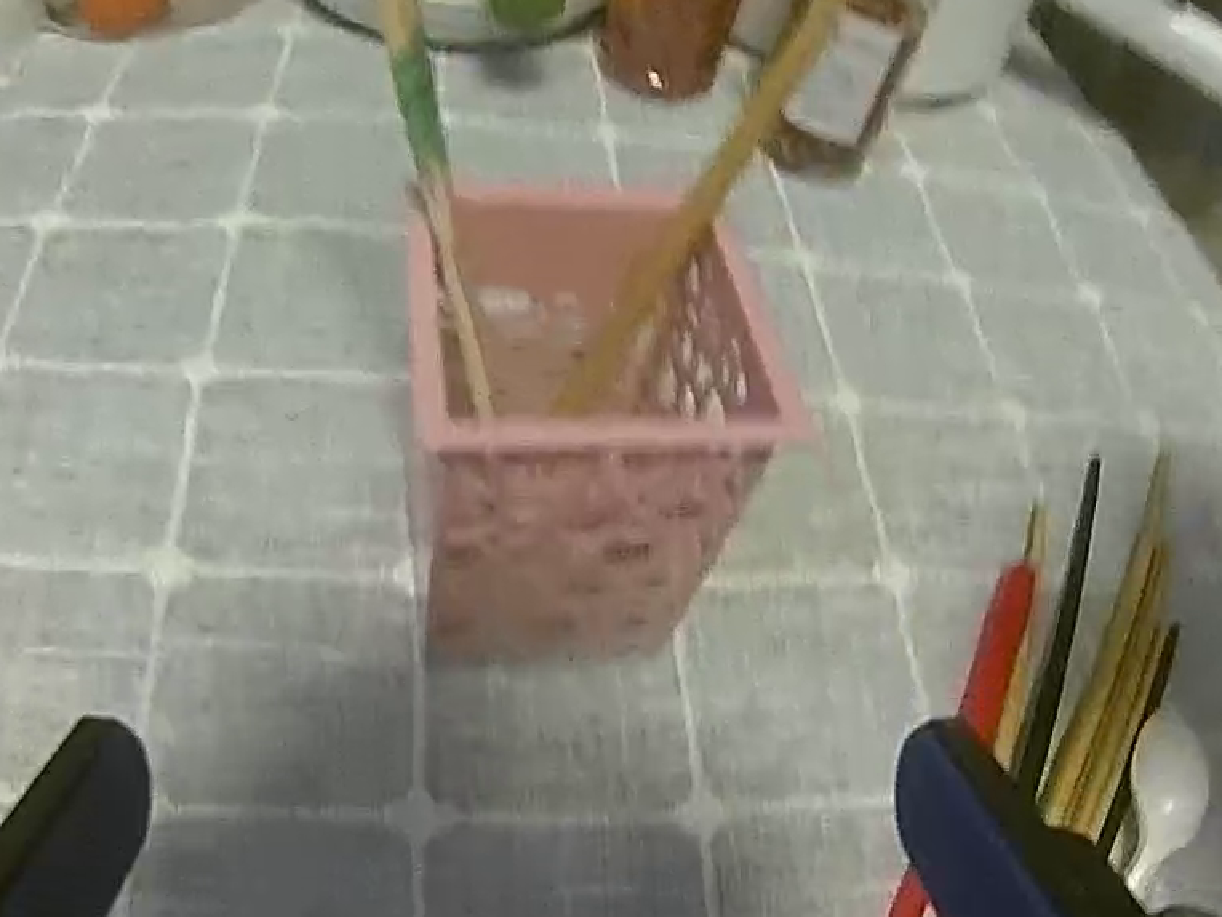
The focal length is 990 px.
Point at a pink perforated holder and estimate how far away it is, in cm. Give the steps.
Position in the image: (575, 536)
Edge pixels: (414, 424), (806, 416)
Size in pixels = √((806 - 414)² + (424 - 416)²) = 392 px
True size ≈ 7.6 cm
Distance = focal length · true size / size in pixels = 990 · 7.6 / 392 = 19.2 cm
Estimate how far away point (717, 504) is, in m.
0.208
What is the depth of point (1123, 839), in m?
0.239
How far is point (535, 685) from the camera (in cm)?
25.5
